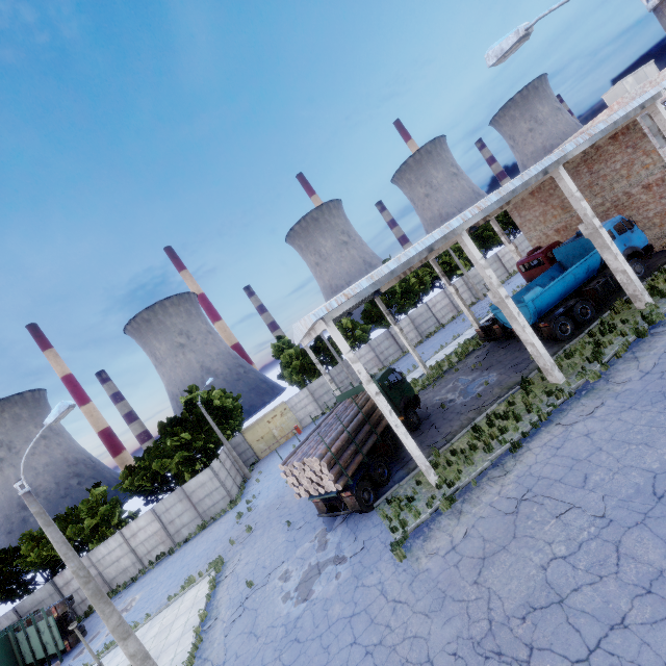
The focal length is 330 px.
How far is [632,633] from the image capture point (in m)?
5.85

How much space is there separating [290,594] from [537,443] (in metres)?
10.7

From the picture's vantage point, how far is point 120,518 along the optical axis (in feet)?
96.6

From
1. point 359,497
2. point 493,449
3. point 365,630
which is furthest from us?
point 359,497

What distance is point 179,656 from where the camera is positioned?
1345 cm

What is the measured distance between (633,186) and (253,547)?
30353 mm

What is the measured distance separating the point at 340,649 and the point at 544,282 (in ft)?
67.9

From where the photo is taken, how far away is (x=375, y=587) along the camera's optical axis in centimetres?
1039

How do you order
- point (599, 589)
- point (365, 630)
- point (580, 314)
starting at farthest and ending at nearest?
1. point (580, 314)
2. point (365, 630)
3. point (599, 589)

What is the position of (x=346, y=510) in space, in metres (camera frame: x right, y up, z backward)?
(0.58, -7.93, -14.89)

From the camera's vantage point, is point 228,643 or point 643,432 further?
point 228,643

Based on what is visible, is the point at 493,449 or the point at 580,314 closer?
the point at 493,449

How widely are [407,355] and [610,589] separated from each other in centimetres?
3295

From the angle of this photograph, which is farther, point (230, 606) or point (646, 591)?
point (230, 606)

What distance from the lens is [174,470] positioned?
30141mm

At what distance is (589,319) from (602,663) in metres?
16.2

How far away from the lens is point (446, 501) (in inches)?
457

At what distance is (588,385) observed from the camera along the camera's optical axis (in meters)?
12.9

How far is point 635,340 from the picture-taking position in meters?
13.7

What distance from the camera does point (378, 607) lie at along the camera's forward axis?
965 centimetres

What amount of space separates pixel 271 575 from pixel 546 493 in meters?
11.9

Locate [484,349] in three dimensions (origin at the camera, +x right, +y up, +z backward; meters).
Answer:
(11.08, -1.18, -24.36)

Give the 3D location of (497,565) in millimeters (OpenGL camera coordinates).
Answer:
(4226, -5959, -8531)
